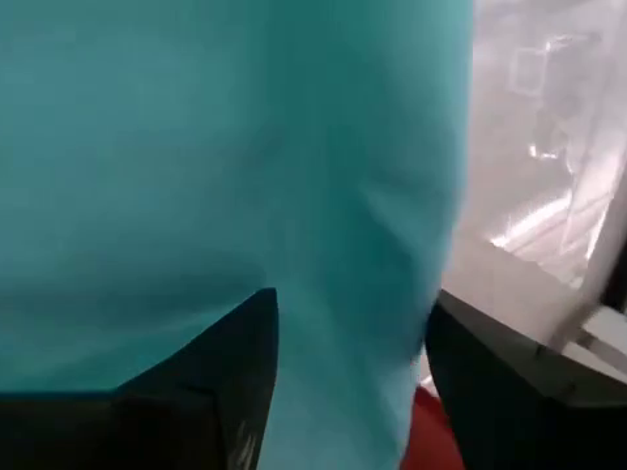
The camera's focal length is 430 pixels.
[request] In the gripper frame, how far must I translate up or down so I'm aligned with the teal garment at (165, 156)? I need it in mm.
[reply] 39 mm up.
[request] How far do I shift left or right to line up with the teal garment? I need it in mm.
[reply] 42 mm to the left.
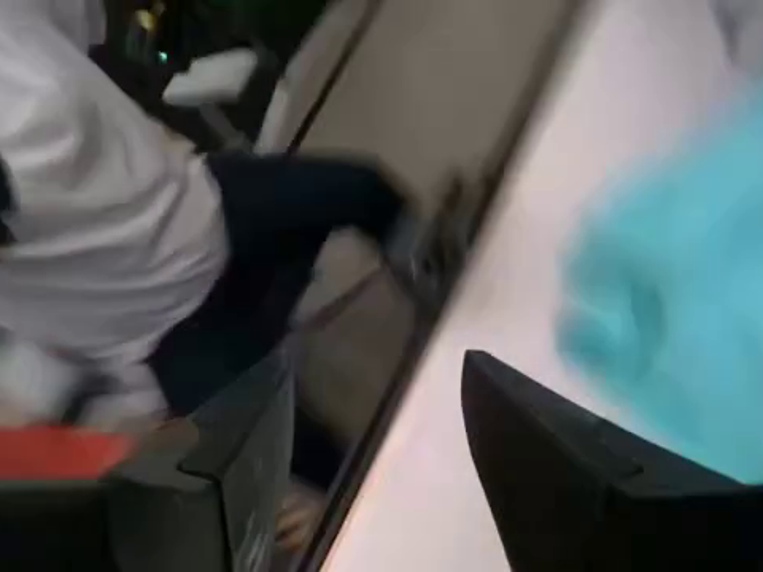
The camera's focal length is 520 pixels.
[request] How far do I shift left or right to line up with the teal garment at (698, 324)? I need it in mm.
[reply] 181 mm to the right.
